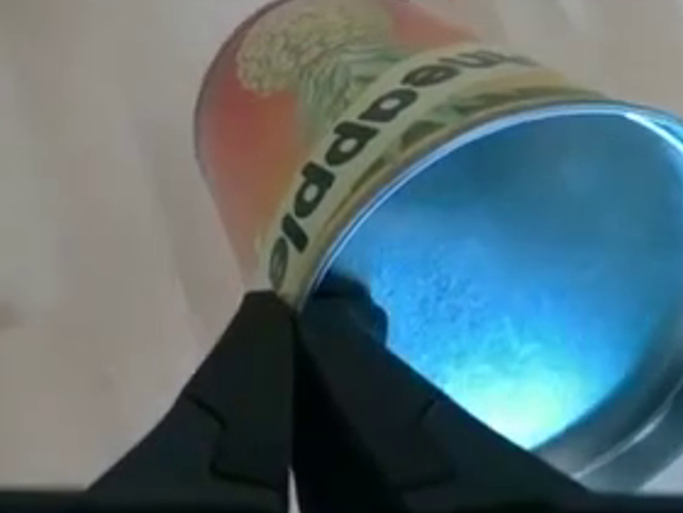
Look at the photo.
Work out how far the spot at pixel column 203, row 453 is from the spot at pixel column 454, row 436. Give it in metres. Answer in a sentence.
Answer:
From the spot at pixel column 203, row 453 to the spot at pixel column 454, row 436 it is 0.021 metres.
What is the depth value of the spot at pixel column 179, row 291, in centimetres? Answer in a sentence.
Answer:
The spot at pixel column 179, row 291 appears at a camera distance of 37.9 centimetres.
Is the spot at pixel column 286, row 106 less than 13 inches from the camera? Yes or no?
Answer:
Yes
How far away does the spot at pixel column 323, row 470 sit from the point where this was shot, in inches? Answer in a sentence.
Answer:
The range from the camera to the spot at pixel column 323, row 470 is 3.4 inches.
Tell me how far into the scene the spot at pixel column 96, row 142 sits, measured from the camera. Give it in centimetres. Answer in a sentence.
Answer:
The spot at pixel column 96, row 142 lies at roughly 36.5 centimetres from the camera.
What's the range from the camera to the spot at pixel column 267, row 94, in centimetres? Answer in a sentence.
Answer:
The camera sees the spot at pixel column 267, row 94 at a depth of 13.7 centimetres.
